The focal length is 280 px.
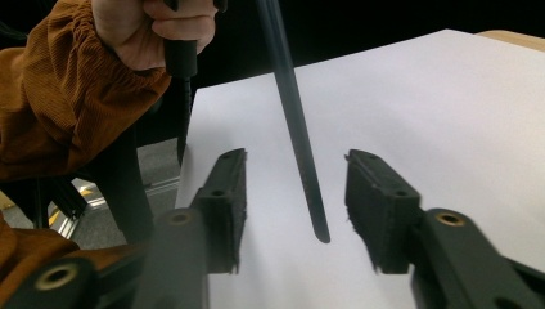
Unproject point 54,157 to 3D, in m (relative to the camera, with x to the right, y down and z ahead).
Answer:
(-0.246, 0.005, 0.313)

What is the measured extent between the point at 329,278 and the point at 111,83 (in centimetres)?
23.9

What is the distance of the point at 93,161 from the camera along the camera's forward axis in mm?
406

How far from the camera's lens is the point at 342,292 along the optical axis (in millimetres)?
175

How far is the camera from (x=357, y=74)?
442 millimetres

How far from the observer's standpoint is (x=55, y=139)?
292mm

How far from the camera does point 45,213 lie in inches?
47.62

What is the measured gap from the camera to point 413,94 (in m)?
0.357

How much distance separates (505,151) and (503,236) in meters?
0.099

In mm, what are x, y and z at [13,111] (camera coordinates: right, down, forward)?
(-257, -42, 276)

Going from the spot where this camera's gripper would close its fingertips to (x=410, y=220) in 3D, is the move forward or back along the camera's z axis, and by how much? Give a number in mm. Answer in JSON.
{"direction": "back", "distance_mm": 42}

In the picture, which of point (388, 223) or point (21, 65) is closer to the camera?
point (388, 223)

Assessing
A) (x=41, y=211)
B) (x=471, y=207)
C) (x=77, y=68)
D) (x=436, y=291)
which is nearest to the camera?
(x=436, y=291)

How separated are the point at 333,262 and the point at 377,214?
131mm

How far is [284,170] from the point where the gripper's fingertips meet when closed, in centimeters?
17.2

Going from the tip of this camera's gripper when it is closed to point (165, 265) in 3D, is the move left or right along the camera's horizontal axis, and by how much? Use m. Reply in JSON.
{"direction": "left", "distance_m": 0.030}

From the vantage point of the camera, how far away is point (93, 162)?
40.7 centimetres

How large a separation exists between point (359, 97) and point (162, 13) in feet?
0.904

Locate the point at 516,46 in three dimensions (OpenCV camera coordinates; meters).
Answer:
(0.358, -0.156, 0.407)

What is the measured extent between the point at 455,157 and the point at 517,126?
0.258 ft

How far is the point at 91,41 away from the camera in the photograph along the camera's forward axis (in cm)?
22.7

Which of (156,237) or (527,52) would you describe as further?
(527,52)

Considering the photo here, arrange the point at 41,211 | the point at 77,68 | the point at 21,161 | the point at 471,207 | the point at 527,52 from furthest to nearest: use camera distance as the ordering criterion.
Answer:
the point at 41,211
the point at 527,52
the point at 21,161
the point at 77,68
the point at 471,207

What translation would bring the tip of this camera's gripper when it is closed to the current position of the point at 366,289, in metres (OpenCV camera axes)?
(0.051, 0.079, 0.062)

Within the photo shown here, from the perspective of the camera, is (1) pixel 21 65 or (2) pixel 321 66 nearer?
(1) pixel 21 65

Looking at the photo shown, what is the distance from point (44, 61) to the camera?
266 millimetres

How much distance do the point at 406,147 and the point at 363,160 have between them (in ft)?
0.699
